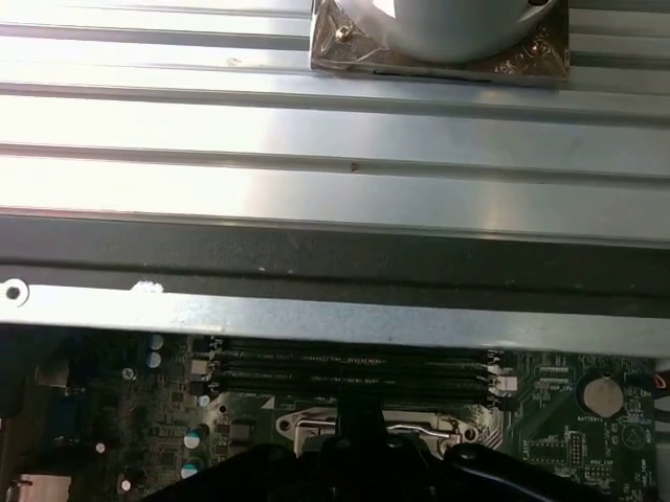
**Question:** If I'm looking through this camera, how far away is point [651, 116]?
**Answer:** It's 25.9cm away.

**Question:** Say how far point [22, 361] is from point [130, 408].
**Answer:** I get 6.3cm.

**Question:** Would you say point [106, 446] lies more than 10cm from where the camera is?
**Answer:** Yes.

**Question:** Let me know the depth of point [90, 448].
**Answer:** Point [90, 448] sits about 20.4cm away.

**Question:** For this image, is the camera closer to point [477, 118] or not, when compared with point [22, 361]?
**Answer:** No.

**Question:** Looking at this photo, what's the depth of point [130, 408]?
**Answer:** Point [130, 408] sits about 21.1cm away.

